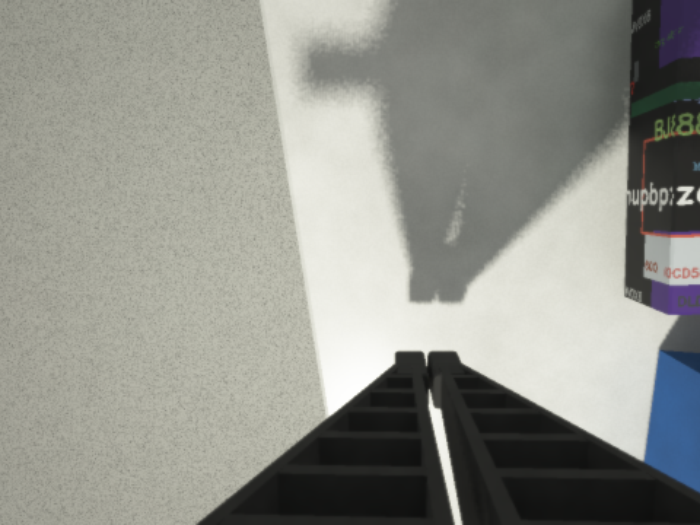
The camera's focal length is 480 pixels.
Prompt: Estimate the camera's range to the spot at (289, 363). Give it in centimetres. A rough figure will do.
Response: Approx. 96 cm

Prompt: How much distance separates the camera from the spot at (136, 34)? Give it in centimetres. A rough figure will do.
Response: Approx. 92 cm

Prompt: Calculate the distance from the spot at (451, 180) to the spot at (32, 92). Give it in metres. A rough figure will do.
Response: Approx. 1.05 m

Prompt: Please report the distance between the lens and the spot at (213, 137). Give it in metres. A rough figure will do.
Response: Approx. 0.93 m

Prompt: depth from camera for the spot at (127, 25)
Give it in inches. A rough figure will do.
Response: Approx. 36 in

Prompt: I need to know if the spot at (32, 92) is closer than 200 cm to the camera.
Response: Yes

